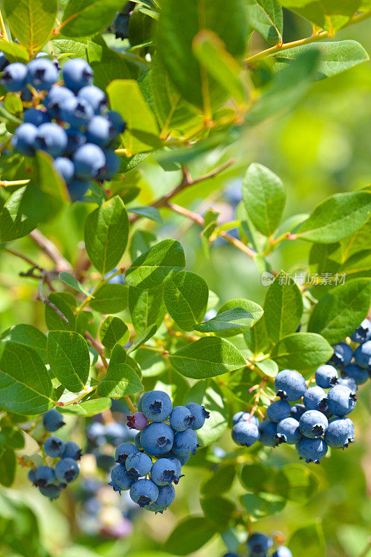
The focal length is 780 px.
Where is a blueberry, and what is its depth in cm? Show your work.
Location: (340, 432)
Edge pixels: (329, 445), (350, 420)
Apparent size = √((350 - 329)² + (445 - 420)²) = 33 px
Actual size ≈ 1.5 cm
Distance = focal length · actual size / apparent size = 780 · 1.5 / 33 = 35.5 cm
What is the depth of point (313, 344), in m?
0.361
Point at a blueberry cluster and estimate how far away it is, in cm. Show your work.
Location: (159, 445)
Edge pixels: (136, 502), (175, 406)
Apparent size = √((175 - 136)² + (502 - 406)²) = 104 px
Actual size ≈ 4.5 cm
Distance = focal length · actual size / apparent size = 780 · 4.5 / 104 = 33.8 cm
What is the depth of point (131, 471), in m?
0.333
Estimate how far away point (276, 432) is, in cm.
37.0
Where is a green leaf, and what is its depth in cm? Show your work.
Location: (328, 56)
Edge pixels: (274, 59), (367, 55)
Apparent size = √((367 - 274)² + (59 - 55)²) = 93 px
Actual size ≈ 4.3 cm
Distance = focal length · actual size / apparent size = 780 · 4.3 / 93 = 36.1 cm
